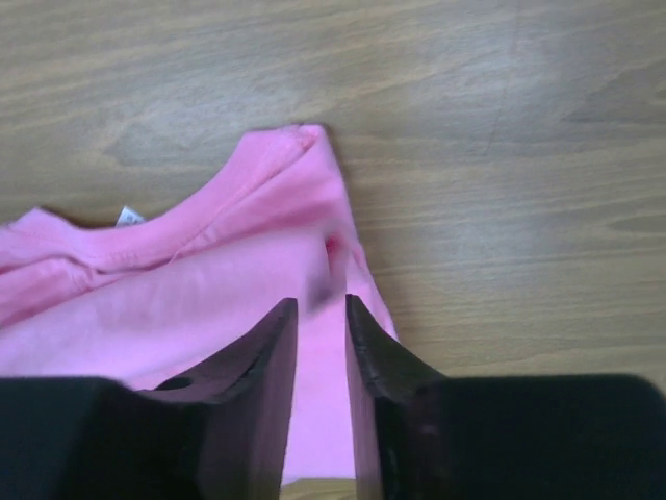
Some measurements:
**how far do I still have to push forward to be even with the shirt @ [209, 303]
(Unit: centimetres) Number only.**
3

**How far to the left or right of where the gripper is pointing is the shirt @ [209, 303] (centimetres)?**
left: 6

